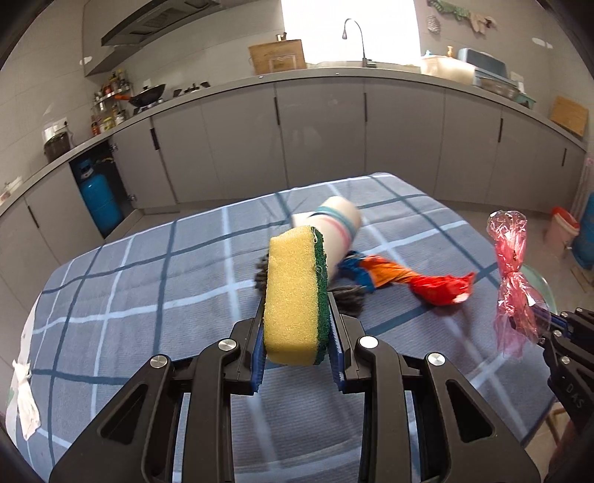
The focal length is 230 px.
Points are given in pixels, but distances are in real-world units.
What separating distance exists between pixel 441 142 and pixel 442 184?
0.25m

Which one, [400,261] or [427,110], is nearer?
[400,261]

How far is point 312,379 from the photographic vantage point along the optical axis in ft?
0.57

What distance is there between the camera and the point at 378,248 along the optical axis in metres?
0.29

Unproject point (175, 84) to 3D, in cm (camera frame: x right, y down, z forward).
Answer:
(-97.5, -131.3, 136.5)

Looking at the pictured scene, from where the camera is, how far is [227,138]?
112.5 cm

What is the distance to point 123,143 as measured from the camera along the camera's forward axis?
3.828ft

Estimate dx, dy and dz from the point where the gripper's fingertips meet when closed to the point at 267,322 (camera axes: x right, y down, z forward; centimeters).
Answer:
(-1.1, -0.2, -3.8)

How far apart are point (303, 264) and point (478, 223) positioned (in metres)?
1.44

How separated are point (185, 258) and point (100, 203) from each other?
5.141 feet

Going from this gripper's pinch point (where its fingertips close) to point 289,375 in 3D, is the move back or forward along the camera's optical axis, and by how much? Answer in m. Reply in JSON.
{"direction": "forward", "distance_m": 0.049}

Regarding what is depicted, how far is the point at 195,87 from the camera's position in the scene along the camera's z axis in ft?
3.65

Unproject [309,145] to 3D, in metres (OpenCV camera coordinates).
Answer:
(0.076, -0.506, 1.095)

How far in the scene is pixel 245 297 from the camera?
25.2 centimetres

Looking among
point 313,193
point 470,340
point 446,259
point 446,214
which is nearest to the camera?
point 470,340

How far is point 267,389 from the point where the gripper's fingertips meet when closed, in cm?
10.1

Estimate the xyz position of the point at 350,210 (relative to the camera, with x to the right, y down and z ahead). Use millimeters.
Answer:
(61, -36, 242)

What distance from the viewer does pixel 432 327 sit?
7.68 inches

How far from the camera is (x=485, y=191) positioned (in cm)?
102.0

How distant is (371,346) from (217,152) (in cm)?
132.6

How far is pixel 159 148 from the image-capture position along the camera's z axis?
3.915 ft

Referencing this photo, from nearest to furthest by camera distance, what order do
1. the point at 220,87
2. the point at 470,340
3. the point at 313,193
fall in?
1. the point at 470,340
2. the point at 313,193
3. the point at 220,87

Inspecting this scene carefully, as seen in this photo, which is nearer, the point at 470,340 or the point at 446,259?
the point at 470,340

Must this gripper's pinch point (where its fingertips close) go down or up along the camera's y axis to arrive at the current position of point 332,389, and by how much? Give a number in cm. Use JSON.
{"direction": "down", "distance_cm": 8.8}

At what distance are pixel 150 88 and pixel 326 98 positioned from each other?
1.26m

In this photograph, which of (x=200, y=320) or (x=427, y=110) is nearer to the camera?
(x=200, y=320)

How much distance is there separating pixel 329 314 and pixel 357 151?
44.89 inches
